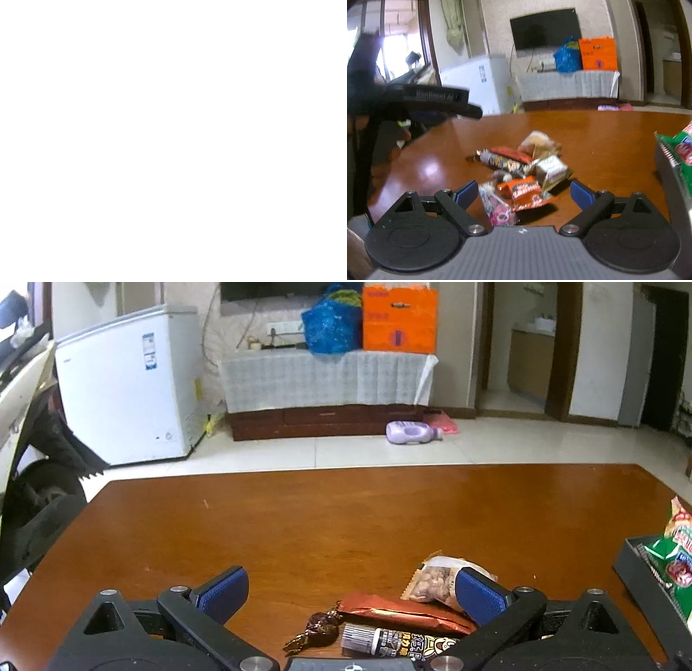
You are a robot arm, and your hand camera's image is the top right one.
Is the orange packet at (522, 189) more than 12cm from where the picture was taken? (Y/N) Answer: Y
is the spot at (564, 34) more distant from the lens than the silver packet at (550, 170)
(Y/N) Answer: Y
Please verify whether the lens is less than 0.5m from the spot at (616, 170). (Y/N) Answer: Y
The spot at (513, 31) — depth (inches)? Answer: Roughly 74.6in
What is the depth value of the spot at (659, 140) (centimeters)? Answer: Roughly 17.7cm
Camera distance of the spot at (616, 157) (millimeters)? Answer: Roughly 258mm
